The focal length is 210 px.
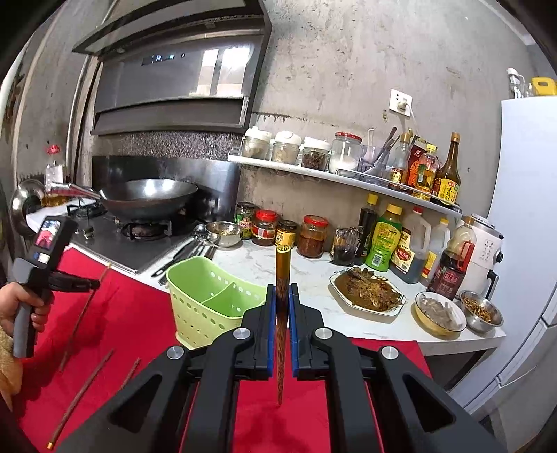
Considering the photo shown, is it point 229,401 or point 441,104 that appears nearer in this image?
point 229,401

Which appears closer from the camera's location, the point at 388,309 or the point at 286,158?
the point at 388,309

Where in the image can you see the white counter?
(313, 279)

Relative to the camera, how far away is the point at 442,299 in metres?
0.496

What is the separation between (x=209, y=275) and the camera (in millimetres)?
332

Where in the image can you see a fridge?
[522, 209]

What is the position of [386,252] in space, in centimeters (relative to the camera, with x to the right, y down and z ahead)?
(37.0, 5.0, 68.7)

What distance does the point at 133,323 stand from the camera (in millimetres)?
305

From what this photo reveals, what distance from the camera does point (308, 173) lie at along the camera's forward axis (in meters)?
0.581

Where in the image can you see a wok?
(148, 199)

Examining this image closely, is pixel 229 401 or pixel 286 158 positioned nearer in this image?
pixel 229 401

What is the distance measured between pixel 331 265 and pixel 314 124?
48.0 centimetres

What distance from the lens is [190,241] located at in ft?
2.159

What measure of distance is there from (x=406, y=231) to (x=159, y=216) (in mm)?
804

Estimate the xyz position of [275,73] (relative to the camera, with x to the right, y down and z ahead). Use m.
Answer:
(-0.018, -0.582, 0.591)

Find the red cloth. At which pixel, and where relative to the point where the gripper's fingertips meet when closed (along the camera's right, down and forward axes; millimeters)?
[139,314], offset (-274, 109, 201)

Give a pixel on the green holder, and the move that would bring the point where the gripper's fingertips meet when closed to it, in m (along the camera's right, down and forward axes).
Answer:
(212, 300), offset (-0.094, 0.048, 0.146)

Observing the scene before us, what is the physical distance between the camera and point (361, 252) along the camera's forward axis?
0.716 meters

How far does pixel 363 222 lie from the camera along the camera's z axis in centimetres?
69.5

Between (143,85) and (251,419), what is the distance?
1096 mm

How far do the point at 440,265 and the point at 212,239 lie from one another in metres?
0.752

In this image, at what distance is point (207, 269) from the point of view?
0.330 m
